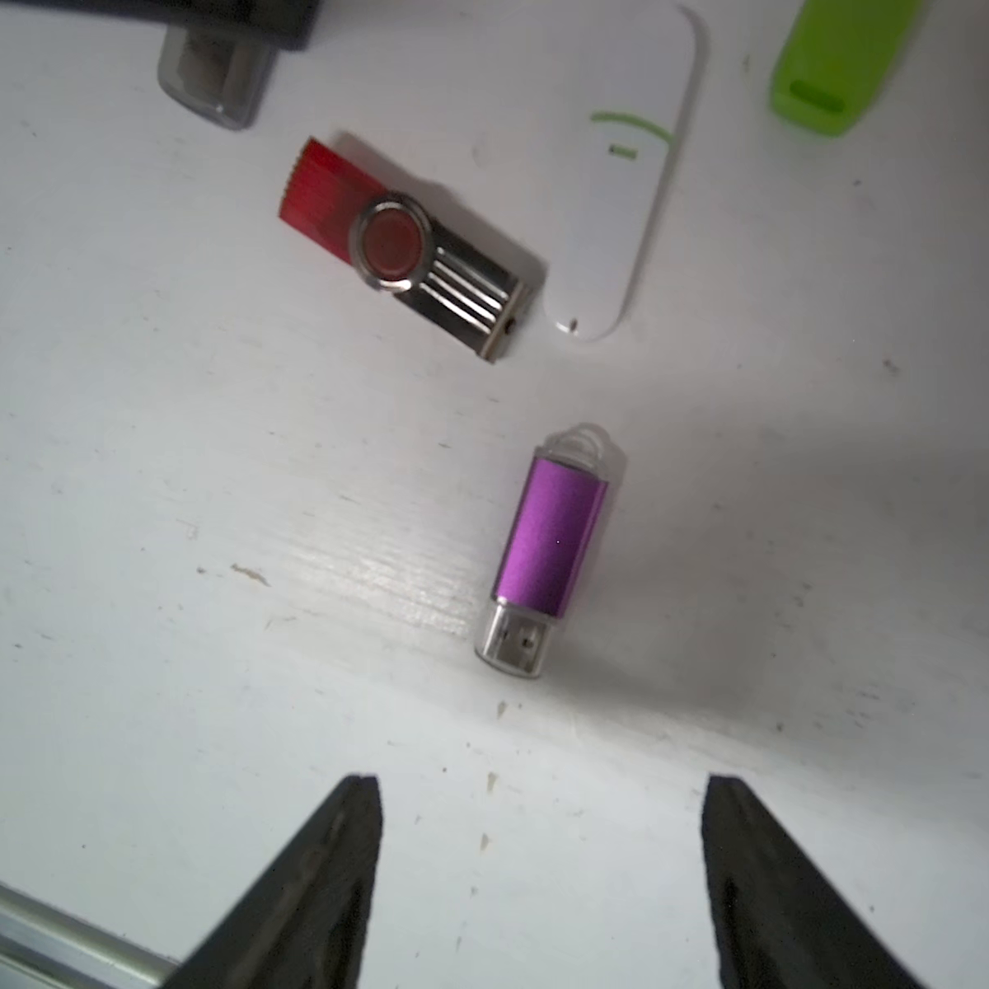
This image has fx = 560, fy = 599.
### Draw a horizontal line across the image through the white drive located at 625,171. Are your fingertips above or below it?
In the image, the fingertips are below the white drive located at 625,171.

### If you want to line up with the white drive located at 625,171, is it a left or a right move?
Right, that's it.

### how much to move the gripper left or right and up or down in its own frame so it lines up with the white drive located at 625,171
To center the white drive located at 625,171 on the tool axis, the gripper moves 1.9 centimeters to the right and 9.2 centimeters up.

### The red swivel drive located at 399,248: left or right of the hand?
The answer is left.

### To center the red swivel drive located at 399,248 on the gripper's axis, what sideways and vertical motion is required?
The gripper should go 2.6 centimeters to the left and 7.9 centimeters up.

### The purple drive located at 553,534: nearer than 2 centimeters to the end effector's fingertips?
No.

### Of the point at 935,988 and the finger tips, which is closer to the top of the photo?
The finger tips are closer to the top edge than the point at 935,988.

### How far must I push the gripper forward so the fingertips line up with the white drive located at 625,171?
Roughly 6.2 centimeters.

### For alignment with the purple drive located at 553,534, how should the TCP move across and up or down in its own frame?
The sideways and vertical offset from the gripper's axis to the purple drive located at 553,534 is 0.6 centimeters to the right and 2.8 centimeters up.

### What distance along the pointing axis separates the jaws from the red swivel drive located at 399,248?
5.8 centimeters more.

